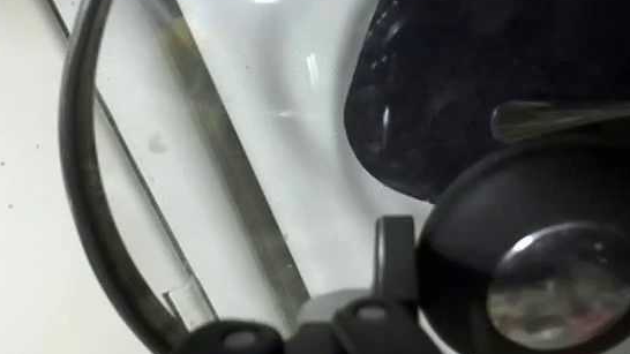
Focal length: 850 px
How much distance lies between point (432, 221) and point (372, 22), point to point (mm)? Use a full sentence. Point (432, 221) and point (372, 22) sit about 177 mm from each other.
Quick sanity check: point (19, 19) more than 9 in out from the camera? Yes.
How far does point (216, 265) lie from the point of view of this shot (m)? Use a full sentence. The camera sees point (216, 265) at a depth of 0.389 m.
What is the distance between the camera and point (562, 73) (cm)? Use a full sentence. The distance from the camera to point (562, 73) is 33.1 cm.
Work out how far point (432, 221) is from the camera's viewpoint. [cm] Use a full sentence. Point (432, 221) has a depth from the camera of 16.0 cm.
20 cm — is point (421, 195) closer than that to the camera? No.
